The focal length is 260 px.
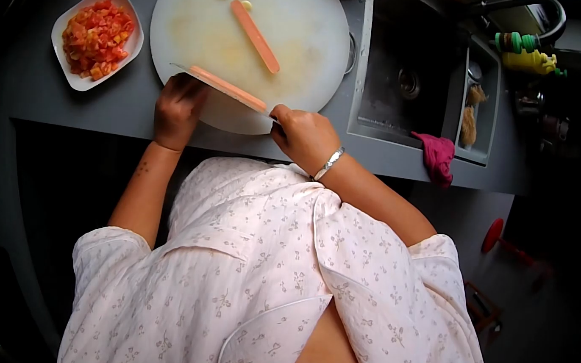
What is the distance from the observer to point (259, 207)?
0.257 meters

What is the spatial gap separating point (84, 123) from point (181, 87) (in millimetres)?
249

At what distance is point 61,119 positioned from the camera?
369 millimetres

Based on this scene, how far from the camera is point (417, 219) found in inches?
13.56

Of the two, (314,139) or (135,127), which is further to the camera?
(135,127)

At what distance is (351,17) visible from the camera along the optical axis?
0.469 meters

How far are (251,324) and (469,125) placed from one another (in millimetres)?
892

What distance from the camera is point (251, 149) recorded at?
590 mm

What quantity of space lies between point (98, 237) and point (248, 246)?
22.0 centimetres

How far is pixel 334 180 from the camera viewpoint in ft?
1.165

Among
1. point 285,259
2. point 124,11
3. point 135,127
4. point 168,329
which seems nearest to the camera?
point 168,329

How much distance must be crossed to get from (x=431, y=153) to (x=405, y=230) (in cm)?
38.3

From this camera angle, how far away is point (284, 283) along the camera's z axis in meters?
0.185

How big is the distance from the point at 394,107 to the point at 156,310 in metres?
0.846

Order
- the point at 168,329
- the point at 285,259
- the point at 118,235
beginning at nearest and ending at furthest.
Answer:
the point at 168,329
the point at 285,259
the point at 118,235

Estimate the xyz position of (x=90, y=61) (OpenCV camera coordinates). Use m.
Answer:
(-0.347, -0.210, 0.325)

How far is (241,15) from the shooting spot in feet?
1.252

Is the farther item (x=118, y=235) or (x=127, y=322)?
(x=118, y=235)

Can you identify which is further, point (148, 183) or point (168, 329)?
point (148, 183)

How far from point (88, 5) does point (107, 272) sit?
46.7cm

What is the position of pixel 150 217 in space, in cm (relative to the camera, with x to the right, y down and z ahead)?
(-20.6, 6.0, 35.0)

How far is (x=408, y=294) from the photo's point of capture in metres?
0.212

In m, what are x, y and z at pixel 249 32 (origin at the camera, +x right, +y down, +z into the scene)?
(-0.062, -0.256, 0.396)
